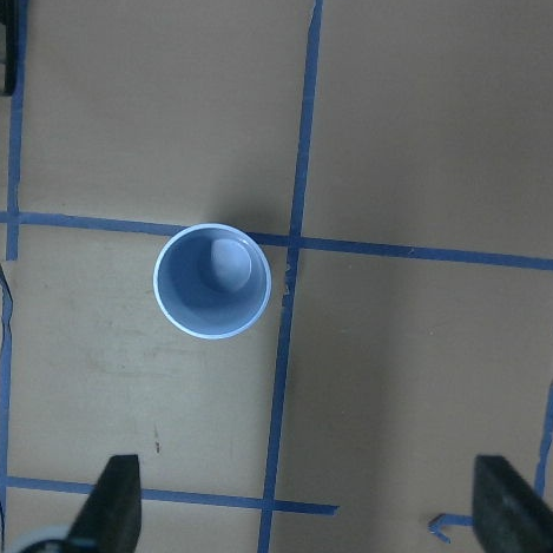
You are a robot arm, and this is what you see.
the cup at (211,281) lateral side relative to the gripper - Left
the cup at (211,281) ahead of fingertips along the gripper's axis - 12.3 inches
